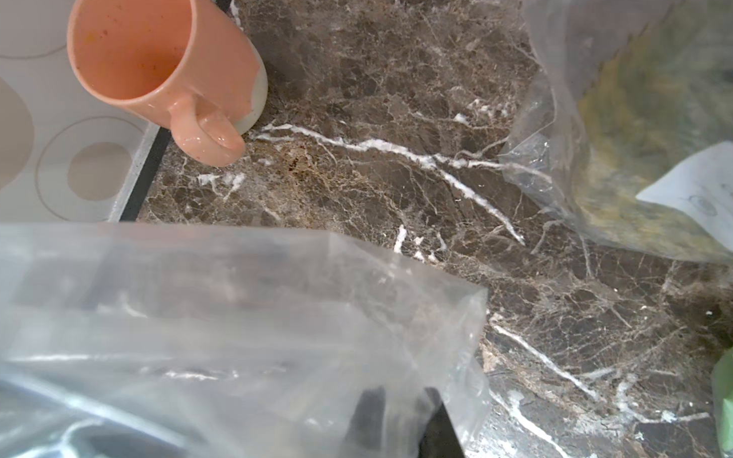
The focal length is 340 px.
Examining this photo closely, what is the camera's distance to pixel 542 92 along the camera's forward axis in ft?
0.779

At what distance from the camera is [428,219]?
25.6 cm

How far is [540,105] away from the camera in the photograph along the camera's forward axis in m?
0.237

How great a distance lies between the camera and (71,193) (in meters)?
0.339

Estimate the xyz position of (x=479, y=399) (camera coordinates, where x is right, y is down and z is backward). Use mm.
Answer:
(83, 115, -242)

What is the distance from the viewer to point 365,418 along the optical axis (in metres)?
0.083

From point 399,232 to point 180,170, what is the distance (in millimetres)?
203

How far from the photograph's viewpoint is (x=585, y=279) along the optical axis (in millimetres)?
226

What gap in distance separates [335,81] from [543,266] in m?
0.213

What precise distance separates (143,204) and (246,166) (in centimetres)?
10.5

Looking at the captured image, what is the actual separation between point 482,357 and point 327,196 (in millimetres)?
165

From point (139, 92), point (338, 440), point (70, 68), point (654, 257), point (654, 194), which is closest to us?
point (654, 194)

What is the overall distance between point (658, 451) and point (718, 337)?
0.269 feet

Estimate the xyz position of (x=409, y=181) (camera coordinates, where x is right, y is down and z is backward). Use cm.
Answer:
(3.5, -3.5, -26.0)

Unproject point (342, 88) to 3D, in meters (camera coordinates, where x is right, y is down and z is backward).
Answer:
(-0.018, -0.109, -0.277)

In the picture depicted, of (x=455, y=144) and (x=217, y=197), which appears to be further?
(x=217, y=197)

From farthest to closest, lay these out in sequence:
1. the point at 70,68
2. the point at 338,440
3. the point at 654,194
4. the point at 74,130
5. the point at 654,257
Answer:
the point at 74,130 > the point at 70,68 > the point at 654,257 > the point at 338,440 > the point at 654,194

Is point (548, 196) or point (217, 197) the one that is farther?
point (217, 197)

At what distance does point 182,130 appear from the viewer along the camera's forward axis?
0.209 metres

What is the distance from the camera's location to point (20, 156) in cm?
29.2

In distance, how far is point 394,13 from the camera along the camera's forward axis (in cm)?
26.8

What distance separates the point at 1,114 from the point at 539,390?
43.4cm

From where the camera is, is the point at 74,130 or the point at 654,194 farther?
the point at 74,130
